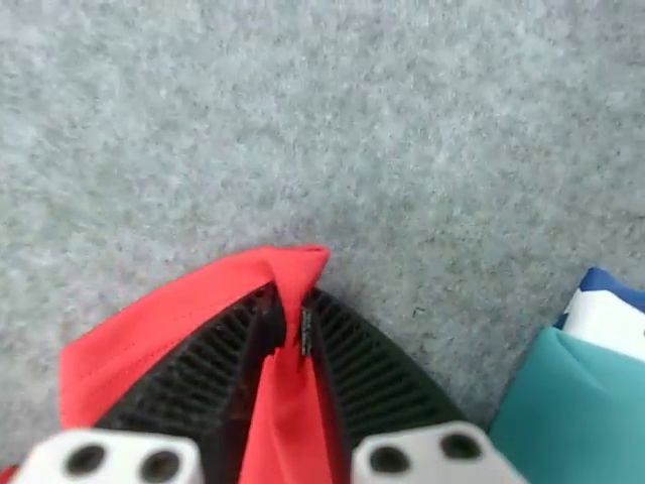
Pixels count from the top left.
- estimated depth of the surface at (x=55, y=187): 14 centimeters
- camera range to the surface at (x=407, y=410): 9 centimeters
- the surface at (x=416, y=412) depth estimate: 9 centimeters
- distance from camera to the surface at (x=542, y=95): 14 centimeters
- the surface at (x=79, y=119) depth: 14 centimeters
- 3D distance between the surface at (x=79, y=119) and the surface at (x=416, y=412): 12 centimeters
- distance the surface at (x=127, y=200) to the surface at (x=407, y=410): 10 centimeters
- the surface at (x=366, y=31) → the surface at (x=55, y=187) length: 11 centimeters
